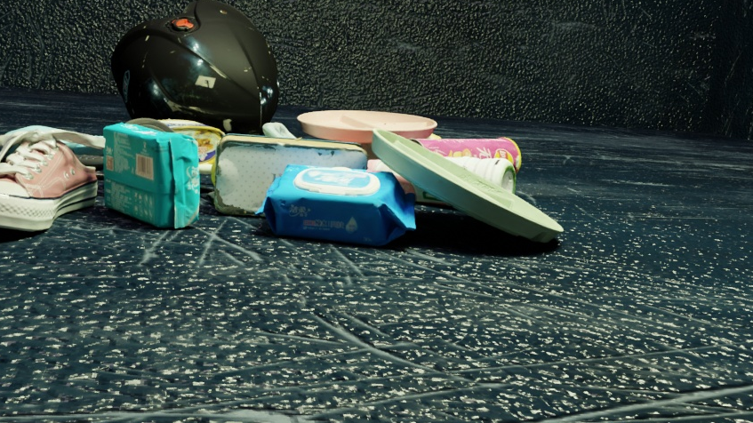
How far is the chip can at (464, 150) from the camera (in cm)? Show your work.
Opposite edges: (416, 140), (521, 162)
Real size across the line of sight ≈ 16.9 cm
Apparent size = √((521 - 416)² + (162 - 140)²) = 107 px
Focal length ≈ 820 px
Distance from the camera = focal length · real size / apparent size = 820 · 16.9 / 107 = 129.5 cm
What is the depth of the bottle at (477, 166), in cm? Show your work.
Opposite edges: (367, 170), (513, 166)
Real size across the line of sight ≈ 19.1 cm
Apparent size = √((513 - 367)² + (170 - 166)²) = 146 px
Distance from the camera = focal length · real size / apparent size = 820 · 19.1 / 146 = 107.3 cm
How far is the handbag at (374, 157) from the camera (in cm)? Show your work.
Opposite edges: (364, 150), (440, 138)
Real size across the line of sight ≈ 13.5 cm
Apparent size = √((440 - 364)² + (150 - 138)²) = 77 px
Distance from the camera = focal length · real size / apparent size = 820 · 13.5 / 77 = 143.8 cm
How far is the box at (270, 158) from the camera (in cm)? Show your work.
Opposite edges: (213, 169), (365, 169)
Real size across the line of sight ≈ 17.0 cm
Apparent size = 365 - 213 = 152 px
Distance from the camera = focal length · real size / apparent size = 820 · 17.0 / 152 = 91.7 cm
